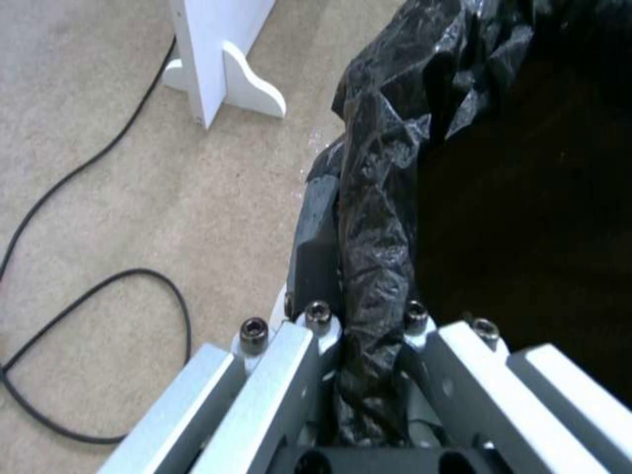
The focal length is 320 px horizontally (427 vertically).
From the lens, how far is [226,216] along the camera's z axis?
616 millimetres

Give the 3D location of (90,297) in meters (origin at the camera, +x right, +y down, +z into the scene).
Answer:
(-0.361, 0.073, 0.517)

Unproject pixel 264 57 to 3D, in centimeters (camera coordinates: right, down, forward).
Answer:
(-13.0, -35.0, 84.0)

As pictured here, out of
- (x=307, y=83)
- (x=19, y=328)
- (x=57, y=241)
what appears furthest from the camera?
(x=307, y=83)

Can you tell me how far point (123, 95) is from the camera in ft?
2.40

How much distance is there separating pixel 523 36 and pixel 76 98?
86.2cm

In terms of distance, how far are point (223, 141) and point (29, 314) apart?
1.313 ft

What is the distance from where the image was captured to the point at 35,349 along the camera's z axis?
0.47m

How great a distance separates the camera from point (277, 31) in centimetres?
89.8

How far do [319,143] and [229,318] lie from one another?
0.36 metres

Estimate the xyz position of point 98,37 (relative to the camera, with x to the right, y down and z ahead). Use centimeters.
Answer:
(-54.7, -37.8, 81.1)

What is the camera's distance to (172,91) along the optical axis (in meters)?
0.75

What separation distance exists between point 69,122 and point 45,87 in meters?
0.11

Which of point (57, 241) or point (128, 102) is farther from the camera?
point (128, 102)

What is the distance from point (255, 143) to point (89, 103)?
14.78 inches

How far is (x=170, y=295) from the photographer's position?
0.53m

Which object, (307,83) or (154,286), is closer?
(154,286)

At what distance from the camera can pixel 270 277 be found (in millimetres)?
570

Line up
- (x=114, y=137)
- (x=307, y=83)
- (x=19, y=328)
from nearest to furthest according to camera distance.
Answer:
(x=19, y=328)
(x=114, y=137)
(x=307, y=83)

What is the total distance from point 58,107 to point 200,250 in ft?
1.42

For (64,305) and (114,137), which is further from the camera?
(114,137)

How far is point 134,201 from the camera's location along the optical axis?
60.9cm

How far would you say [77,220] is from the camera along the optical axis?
1.887 ft
